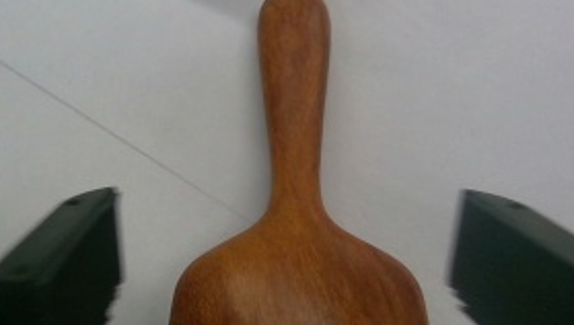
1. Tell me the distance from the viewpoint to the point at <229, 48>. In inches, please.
Close to 8.0 in.
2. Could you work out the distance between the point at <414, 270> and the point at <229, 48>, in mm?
That's roughly 122 mm.
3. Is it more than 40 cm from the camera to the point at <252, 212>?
no
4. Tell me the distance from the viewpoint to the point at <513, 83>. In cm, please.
About 19.8 cm.
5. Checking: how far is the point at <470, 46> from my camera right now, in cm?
Looks like 20.3 cm.
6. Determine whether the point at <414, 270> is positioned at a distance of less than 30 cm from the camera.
yes
